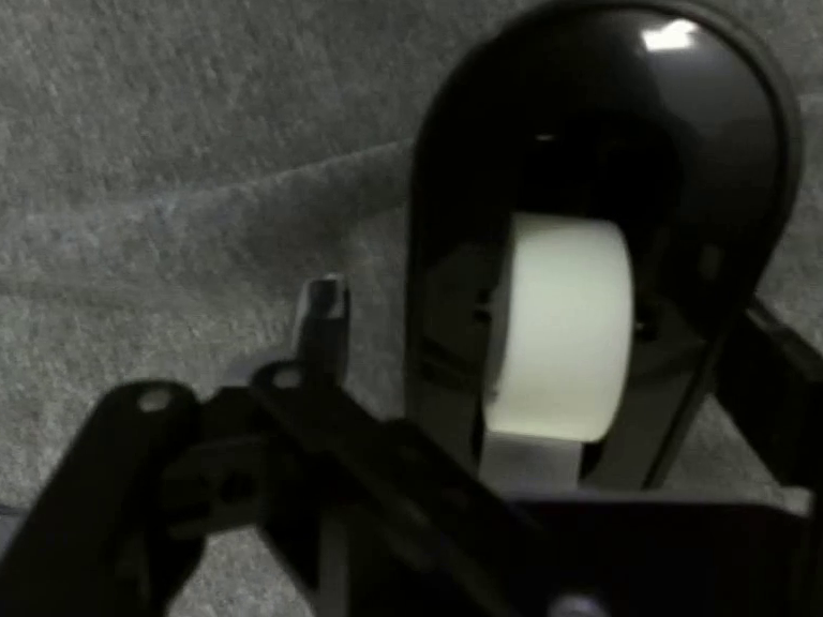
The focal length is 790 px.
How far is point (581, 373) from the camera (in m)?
0.140
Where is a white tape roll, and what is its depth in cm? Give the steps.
Position in the image: (563, 297)
Edges: (551, 437), (571, 217)
Apparent size = sqrt((571 - 551)**2 + (437 - 217)**2) = 221 px
Actual size ~ 4.2 cm
Distance = focal length * actual size / apparent size = 790 * 4.2 / 221 = 15.0 cm
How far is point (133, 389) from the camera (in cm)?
11.1
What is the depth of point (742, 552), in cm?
8.8
